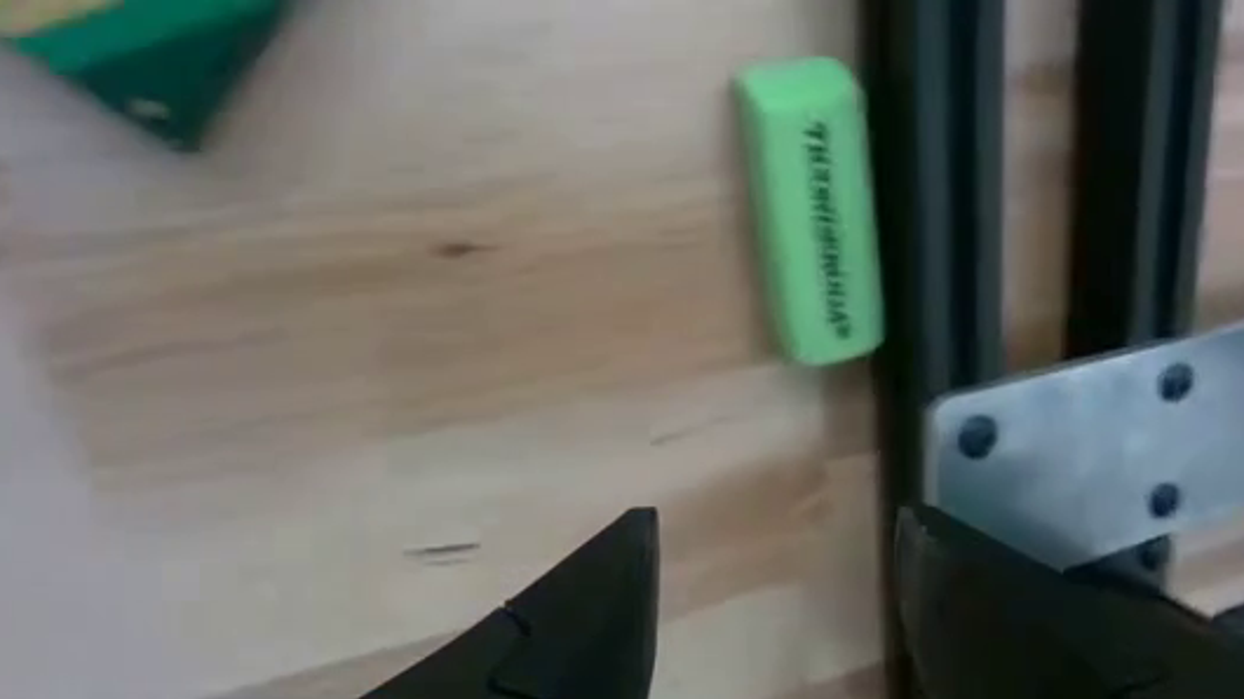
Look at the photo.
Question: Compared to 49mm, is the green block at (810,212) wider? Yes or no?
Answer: No.

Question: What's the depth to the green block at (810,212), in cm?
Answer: Approx. 15.0cm.

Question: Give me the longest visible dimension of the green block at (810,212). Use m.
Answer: Approx. 0.060m.

